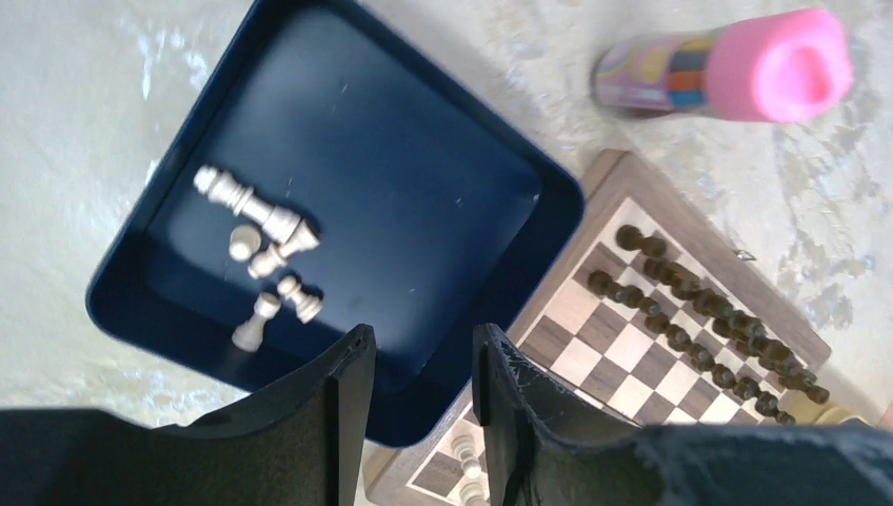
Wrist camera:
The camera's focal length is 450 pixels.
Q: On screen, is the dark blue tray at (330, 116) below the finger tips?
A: No.
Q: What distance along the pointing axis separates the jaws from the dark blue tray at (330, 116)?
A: 0.141 m.
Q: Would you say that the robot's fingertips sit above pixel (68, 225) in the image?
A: No.
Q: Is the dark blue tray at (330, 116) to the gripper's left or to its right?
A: Left.
